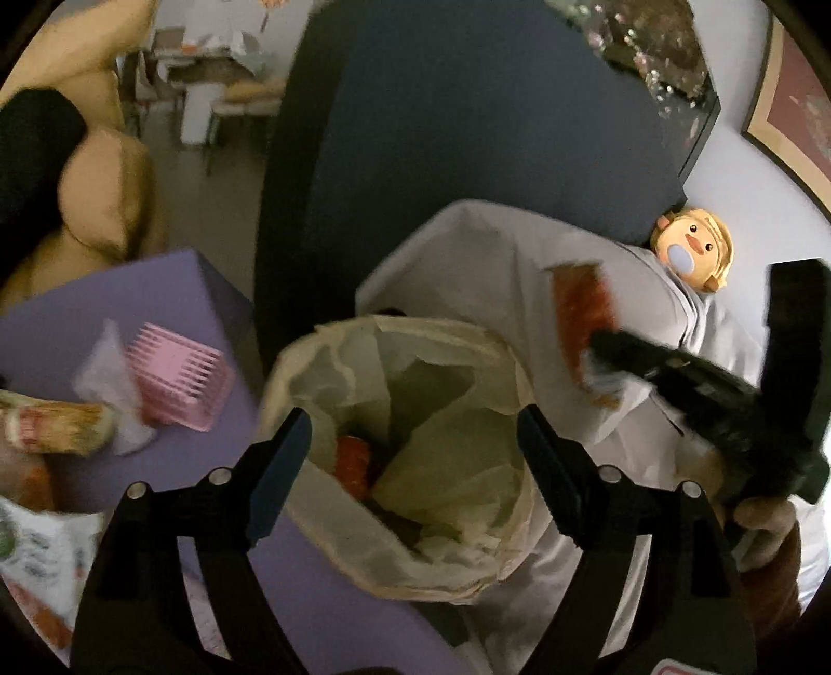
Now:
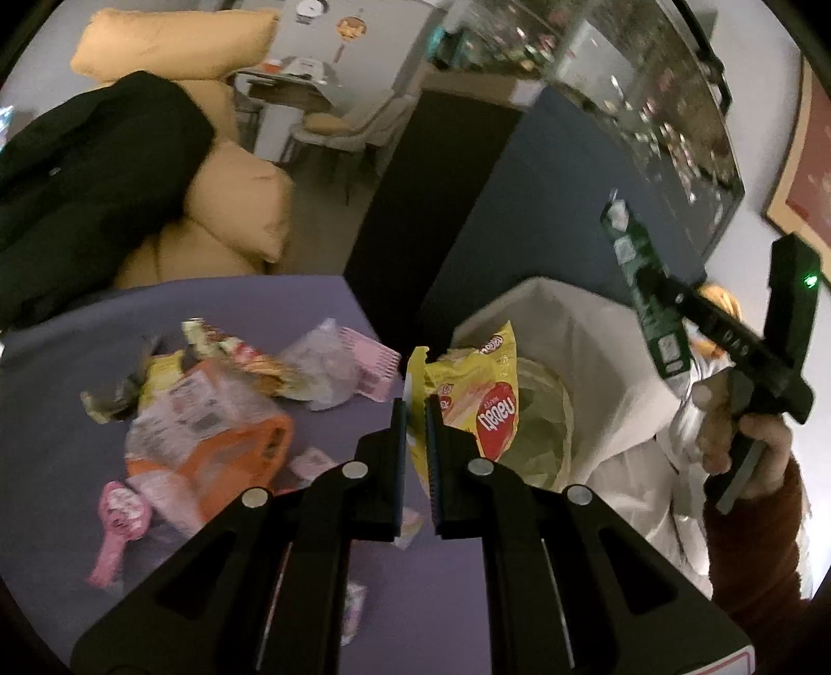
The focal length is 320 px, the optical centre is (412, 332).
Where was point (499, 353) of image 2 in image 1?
moved
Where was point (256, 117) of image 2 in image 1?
[181, 102]
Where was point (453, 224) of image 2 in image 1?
[317, 142]
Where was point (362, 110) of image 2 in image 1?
[283, 72]
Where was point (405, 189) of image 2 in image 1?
[289, 127]
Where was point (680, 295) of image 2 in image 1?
moved
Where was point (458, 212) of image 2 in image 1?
[320, 124]
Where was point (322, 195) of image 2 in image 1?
[252, 166]
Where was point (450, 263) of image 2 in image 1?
[318, 198]
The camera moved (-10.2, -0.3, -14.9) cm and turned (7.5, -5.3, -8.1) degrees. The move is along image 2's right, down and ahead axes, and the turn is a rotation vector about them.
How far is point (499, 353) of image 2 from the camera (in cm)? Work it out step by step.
In image 1: it moved, so can't triangulate
Depth ~ 15.6 cm
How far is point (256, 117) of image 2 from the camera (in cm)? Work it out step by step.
In image 1: (181, 102)
Lens distortion: too large to triangulate
Depth ~ 212.2 cm
